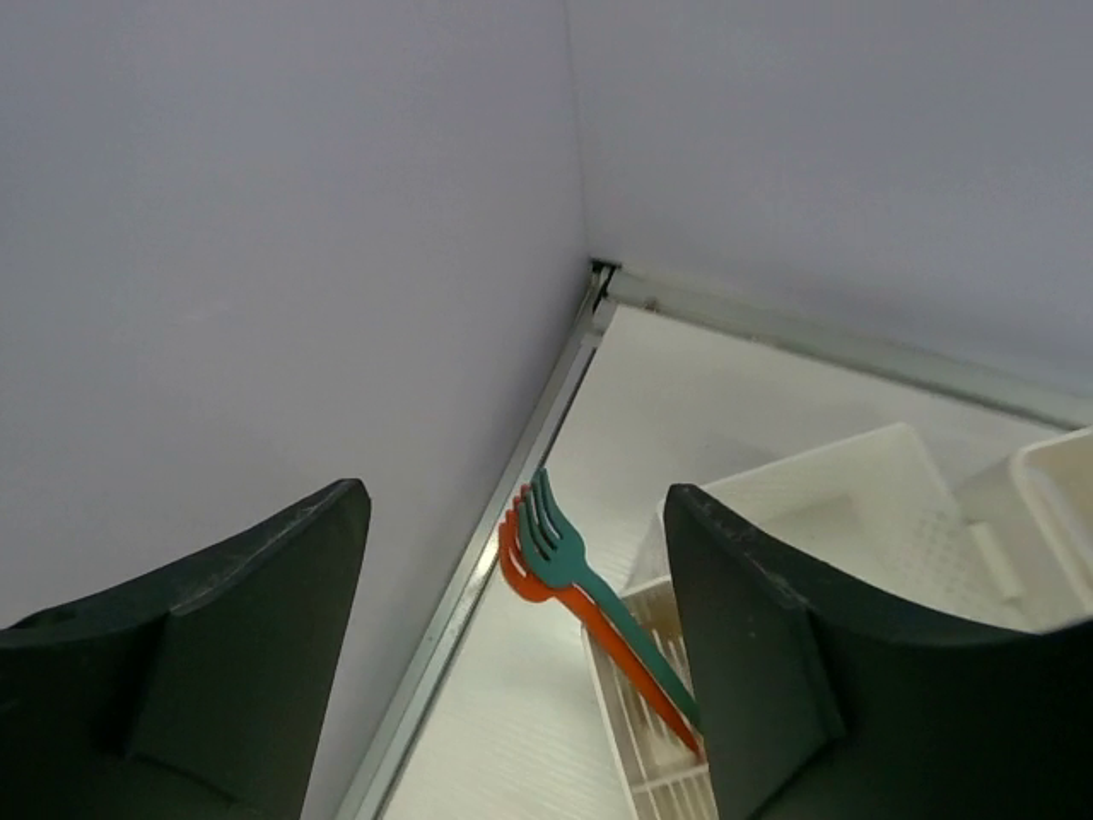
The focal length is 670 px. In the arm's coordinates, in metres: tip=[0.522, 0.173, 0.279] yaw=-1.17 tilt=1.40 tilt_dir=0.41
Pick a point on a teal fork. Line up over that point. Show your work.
Teal fork: at (572, 573)
Spot straight below the gripper: (549, 593)
Offset right in the picture ~ 0.008 m
Offset up in the picture ~ 0.009 m
Picture right, in the arm's axes = (cos(yaw), sin(yaw)) = (cos(-1.17), sin(-1.17)) = (0.390, -0.921)
Picture up, in the arm's axes = (-sin(yaw), cos(yaw)) = (0.921, 0.390)
Move = offset right * picture right + offset up * picture up = 0.008 * (0.390, -0.921) + 0.009 * (0.921, 0.390) = (0.011, -0.004) m
Target = tip + move = (0.522, 0.173) + (0.011, -0.004) = (0.533, 0.169) m
Length of the move = sqrt(0.011**2 + (-0.004)**2) = 0.012 m
Lined up before the move (within 0.02 m)? 0.012 < 0.02, so yes
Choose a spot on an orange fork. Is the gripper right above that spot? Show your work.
Orange fork: at (526, 579)
Spot straight below the gripper: (549, 593)
Offset right in the picture ~ -0.006 m
Offset up in the picture ~ 0.003 m
Picture right, in the arm's axes = (cos(yaw), sin(yaw)) = (cos(-1.17), sin(-1.17)) = (0.390, -0.921)
Picture up, in the arm's axes = (-sin(yaw), cos(yaw)) = (0.921, 0.390)
Move = offset right * picture right + offset up * picture up = -0.006 * (0.390, -0.921) + 0.003 * (0.921, 0.390) = (0.000, 0.007) m
Target = tip + move = (0.522, 0.173) + (0.000, 0.007) = (0.522, 0.180) m
Length of the move = sqrt(0.000**2 + 0.007**2) = 0.007 m
Lined up (within 0.02 m)? 0.007 < 0.02, so yes
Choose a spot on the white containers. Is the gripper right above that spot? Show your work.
White containers: at (854, 515)
Spot straight below the gripper: (549, 593)
Offset right in the picture ~ 0.157 m
Offset up in the picture ~ 0.079 m
Picture right, in the arm's axes = (cos(yaw), sin(yaw)) = (cos(-1.17), sin(-1.17)) = (0.390, -0.921)
Picture up, in the arm's axes = (-sin(yaw), cos(yaw)) = (0.921, 0.390)
Move = offset right * picture right + offset up * picture up = 0.157 * (0.390, -0.921) + 0.079 * (0.921, 0.390) = (0.134, -0.114) m
Target = tip + move = (0.522, 0.173) + (0.134, -0.114) = (0.656, 0.059) m
Length of the move = sqrt(0.134**2 + (-0.114)**2) = 0.176 m
Lined up (within 0.02 m)? 0.176 >= 0.02, so no
